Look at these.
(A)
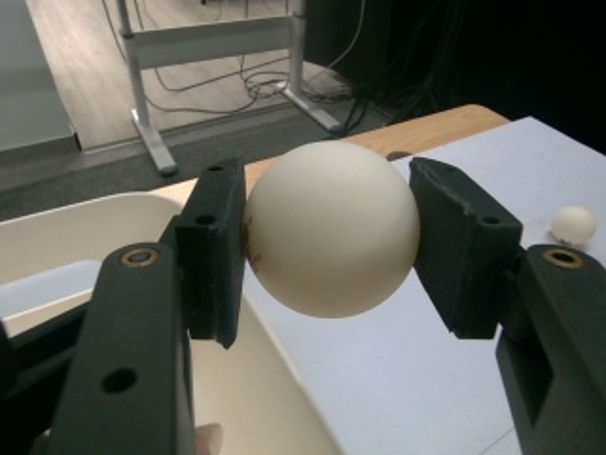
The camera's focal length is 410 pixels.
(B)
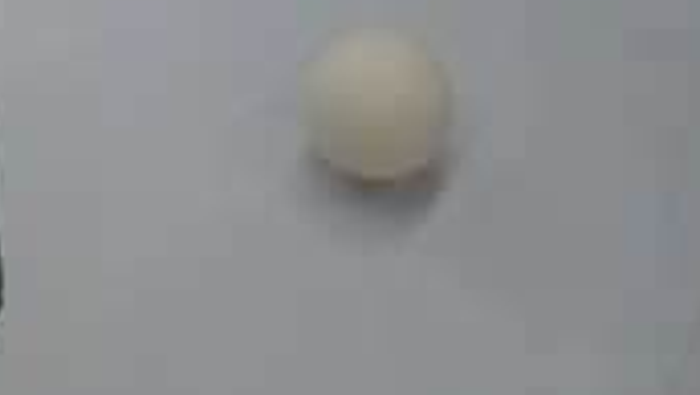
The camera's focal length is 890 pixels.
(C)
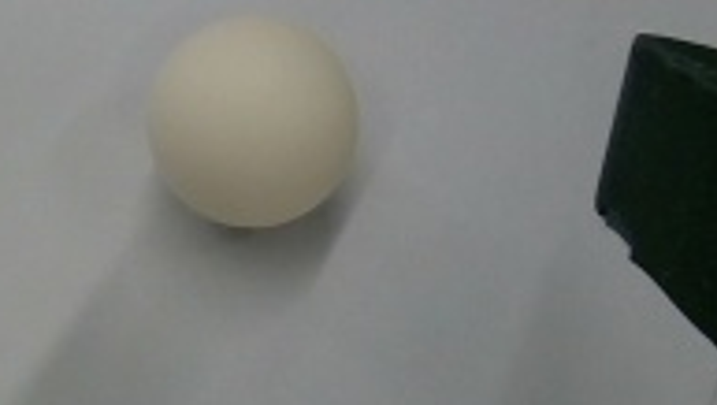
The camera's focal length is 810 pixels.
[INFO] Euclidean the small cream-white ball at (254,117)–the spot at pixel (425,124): 0.06 meters
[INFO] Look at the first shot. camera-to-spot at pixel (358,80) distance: 2.05 meters
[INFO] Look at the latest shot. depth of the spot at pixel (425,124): 0.19 meters
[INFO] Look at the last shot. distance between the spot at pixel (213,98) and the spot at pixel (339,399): 0.06 meters
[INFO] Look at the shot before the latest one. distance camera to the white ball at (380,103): 0.22 meters
